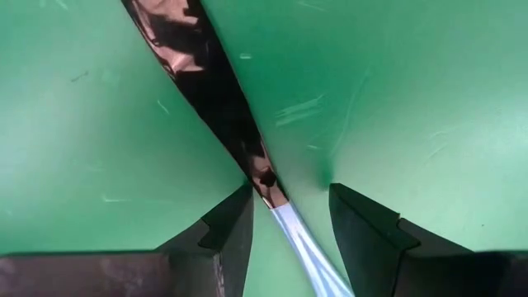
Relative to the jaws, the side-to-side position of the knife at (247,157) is 0.02 metres left.
